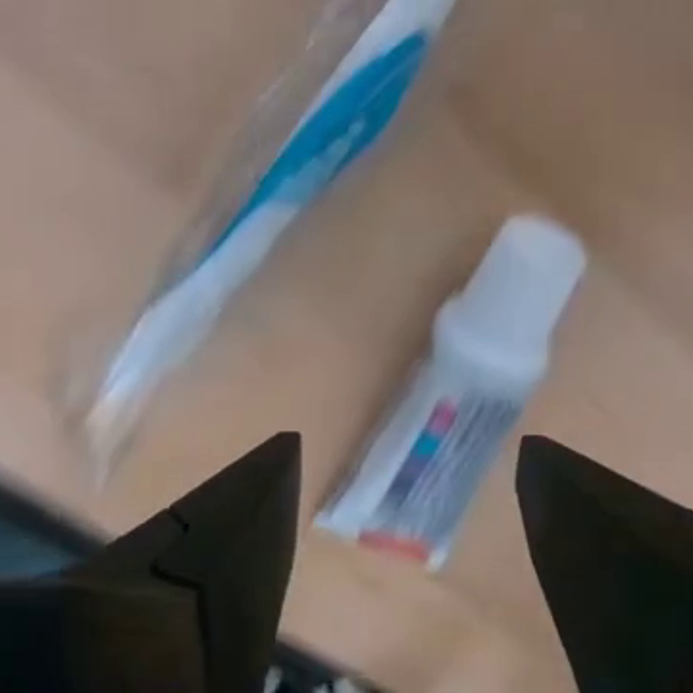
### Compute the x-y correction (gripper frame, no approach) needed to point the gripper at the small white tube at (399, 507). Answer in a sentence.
It's 2 mm left and 34 mm down in the gripper's frame.

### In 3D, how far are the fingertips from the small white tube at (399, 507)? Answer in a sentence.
The small white tube at (399, 507) is located 48 mm from the end effector's fingertips.

